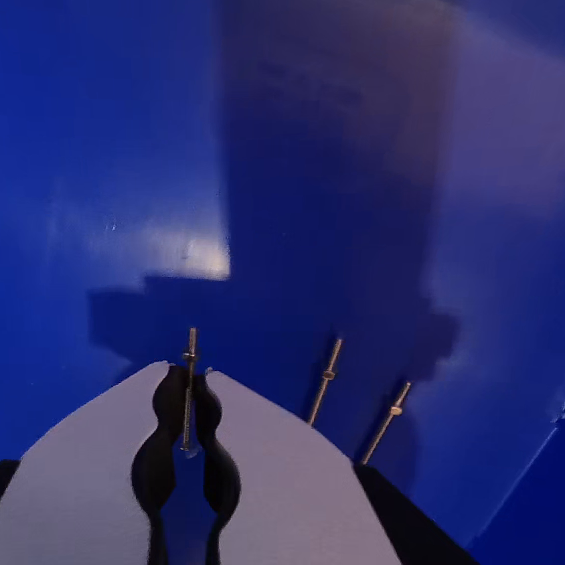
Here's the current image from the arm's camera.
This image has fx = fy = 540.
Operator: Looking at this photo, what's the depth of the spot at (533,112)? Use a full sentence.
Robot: From the lens, the spot at (533,112) is about 14 cm away.
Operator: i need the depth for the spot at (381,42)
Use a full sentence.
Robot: The camera sees the spot at (381,42) at a depth of 14 cm.
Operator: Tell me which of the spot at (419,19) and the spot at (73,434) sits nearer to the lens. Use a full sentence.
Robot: Out of the spot at (419,19) and the spot at (73,434), closest to the camera is the spot at (73,434).
